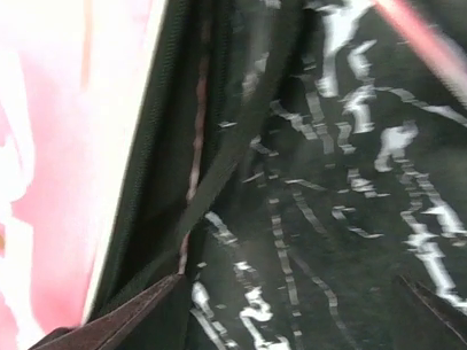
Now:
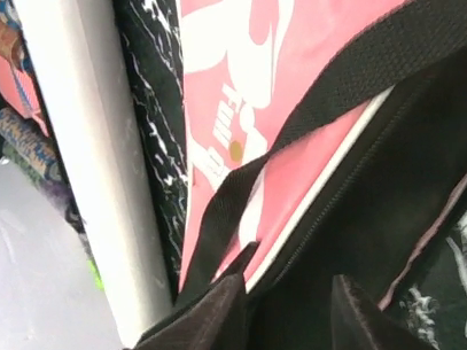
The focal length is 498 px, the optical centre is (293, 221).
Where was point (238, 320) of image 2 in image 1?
on the gripper
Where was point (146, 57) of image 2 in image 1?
out of view
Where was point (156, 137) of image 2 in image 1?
out of view
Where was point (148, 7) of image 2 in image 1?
out of view
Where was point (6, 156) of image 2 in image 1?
out of view
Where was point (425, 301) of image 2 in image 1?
out of view
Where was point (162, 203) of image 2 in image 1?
out of view
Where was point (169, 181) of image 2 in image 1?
out of view
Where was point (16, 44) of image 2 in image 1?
out of view
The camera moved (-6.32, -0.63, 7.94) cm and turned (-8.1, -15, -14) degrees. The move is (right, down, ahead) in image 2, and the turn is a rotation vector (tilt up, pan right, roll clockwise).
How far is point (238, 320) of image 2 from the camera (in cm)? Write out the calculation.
In image 1: it moves with the camera, so can't triangulate
Depth by eye ~ 13.7 cm
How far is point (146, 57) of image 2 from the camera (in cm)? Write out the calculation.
In image 1: out of view, so can't triangulate
Depth by eye ~ 36.8 cm
